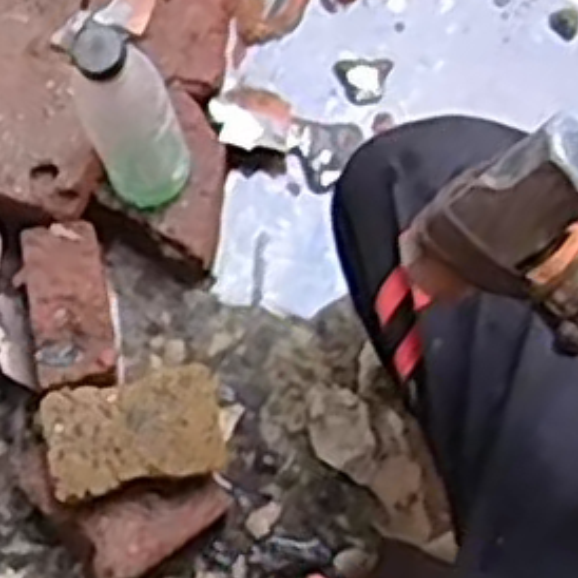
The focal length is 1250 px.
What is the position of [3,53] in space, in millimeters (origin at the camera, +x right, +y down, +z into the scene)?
(-206, -169, 878)

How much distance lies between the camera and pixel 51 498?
77.3 centimetres

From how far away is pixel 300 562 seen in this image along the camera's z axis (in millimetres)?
829

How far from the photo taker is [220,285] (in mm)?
895

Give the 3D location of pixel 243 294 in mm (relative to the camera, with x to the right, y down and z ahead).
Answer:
(-32, 4, 889)

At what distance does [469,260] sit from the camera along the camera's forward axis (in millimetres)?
521

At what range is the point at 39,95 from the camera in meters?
0.821

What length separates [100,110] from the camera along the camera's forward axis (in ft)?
2.470

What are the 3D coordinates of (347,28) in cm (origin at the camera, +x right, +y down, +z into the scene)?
(4.4, -19.6, 93.5)

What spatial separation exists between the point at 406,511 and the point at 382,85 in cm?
30.5

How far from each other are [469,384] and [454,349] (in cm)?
1.9

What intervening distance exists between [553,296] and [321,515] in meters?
0.365

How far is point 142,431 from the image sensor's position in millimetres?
777

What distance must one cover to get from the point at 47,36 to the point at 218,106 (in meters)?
0.135

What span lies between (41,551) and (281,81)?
14.81 inches

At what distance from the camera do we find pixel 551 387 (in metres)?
0.619

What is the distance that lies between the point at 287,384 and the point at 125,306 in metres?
0.126

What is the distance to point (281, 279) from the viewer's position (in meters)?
0.887
